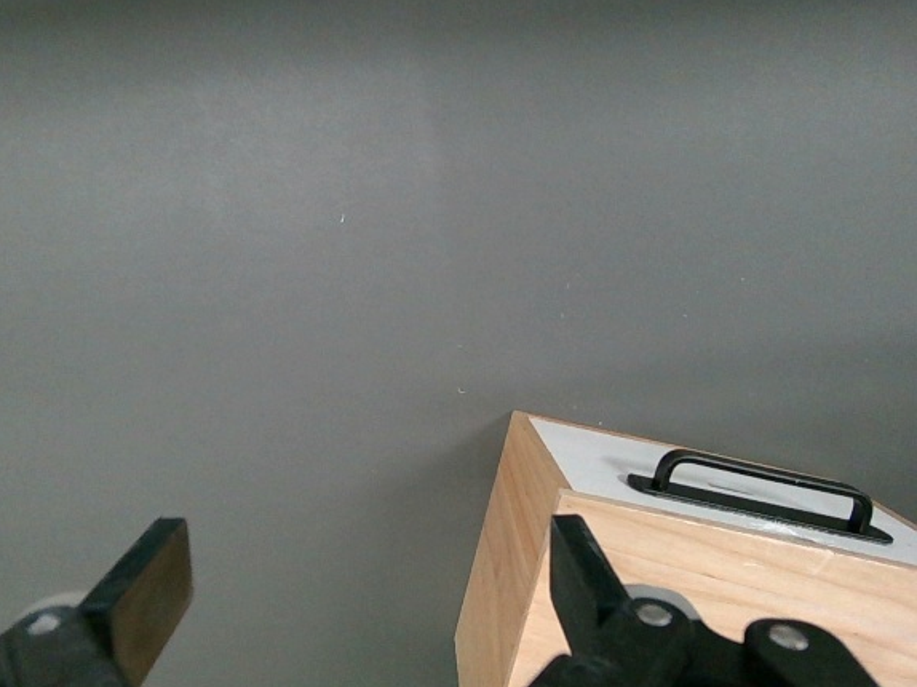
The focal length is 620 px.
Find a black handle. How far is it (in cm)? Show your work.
Pixel: (858, 524)
Edge pixels: (655, 468), (872, 513)
Apparent size = √((872 - 655)² + (513 - 468)²) = 222 px
Physical size ≈ 16.2 cm
Depth = focal length × physical size / apparent size = 620 × 16.2 / 222 = 45.2 cm
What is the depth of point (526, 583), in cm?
44.0
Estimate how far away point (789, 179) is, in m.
0.588
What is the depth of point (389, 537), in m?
0.640
